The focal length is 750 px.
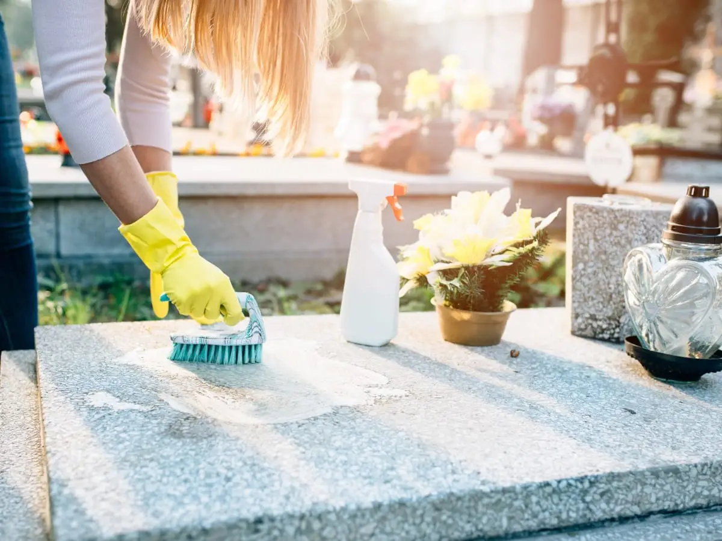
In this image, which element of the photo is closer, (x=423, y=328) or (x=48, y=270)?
(x=423, y=328)

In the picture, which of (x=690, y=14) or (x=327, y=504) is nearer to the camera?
(x=327, y=504)

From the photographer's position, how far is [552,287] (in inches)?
122

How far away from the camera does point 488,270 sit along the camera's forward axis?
1.63 metres

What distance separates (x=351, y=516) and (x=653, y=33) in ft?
46.6

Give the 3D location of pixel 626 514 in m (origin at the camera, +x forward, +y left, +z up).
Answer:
(1.11, -0.39, -0.36)

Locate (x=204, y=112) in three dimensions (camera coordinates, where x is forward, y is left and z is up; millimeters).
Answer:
(8500, 1772, 1792)

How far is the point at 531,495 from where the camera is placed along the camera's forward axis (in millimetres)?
1051

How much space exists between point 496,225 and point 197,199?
165 centimetres

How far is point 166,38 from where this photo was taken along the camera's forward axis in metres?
1.47

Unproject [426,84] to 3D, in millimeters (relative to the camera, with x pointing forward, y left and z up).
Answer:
(4562, -396, 1130)

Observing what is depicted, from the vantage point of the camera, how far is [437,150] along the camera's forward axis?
365 cm

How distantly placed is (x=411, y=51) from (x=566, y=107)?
24.4ft

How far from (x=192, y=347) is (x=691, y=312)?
3.17 ft

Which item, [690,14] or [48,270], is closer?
[48,270]

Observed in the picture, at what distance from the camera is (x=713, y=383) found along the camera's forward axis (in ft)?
5.02

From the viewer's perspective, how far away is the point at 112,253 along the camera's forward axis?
2.96m

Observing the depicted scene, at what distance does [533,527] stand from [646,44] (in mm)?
13987

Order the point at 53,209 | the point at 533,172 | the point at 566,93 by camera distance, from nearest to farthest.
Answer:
the point at 53,209, the point at 533,172, the point at 566,93

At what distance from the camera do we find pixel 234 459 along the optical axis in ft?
3.54

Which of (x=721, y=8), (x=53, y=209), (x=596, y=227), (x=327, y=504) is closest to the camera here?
(x=327, y=504)

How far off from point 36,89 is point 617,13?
821 centimetres

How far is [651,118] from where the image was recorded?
11680 mm
